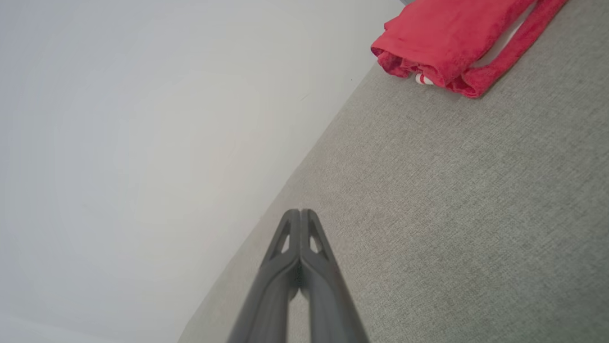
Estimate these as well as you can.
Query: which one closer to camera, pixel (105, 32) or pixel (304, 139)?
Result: pixel (105, 32)
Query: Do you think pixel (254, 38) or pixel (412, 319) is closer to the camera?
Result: pixel (412, 319)
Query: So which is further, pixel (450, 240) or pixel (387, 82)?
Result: pixel (387, 82)
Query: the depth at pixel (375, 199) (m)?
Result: 0.237
